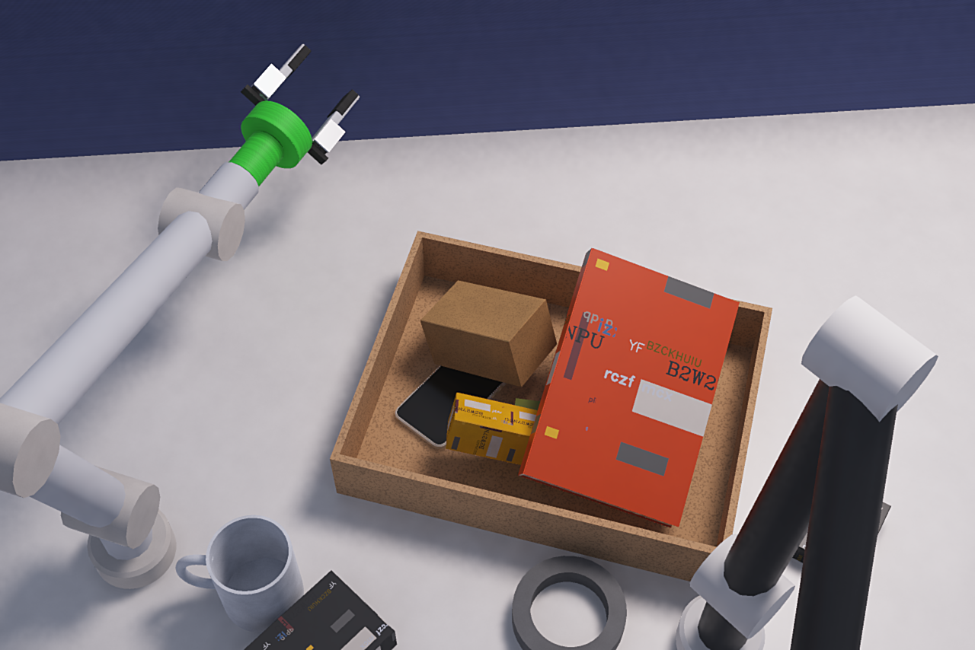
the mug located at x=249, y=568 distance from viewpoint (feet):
4.2
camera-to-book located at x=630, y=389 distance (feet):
4.2
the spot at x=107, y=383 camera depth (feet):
4.6
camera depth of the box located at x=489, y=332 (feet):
4.3
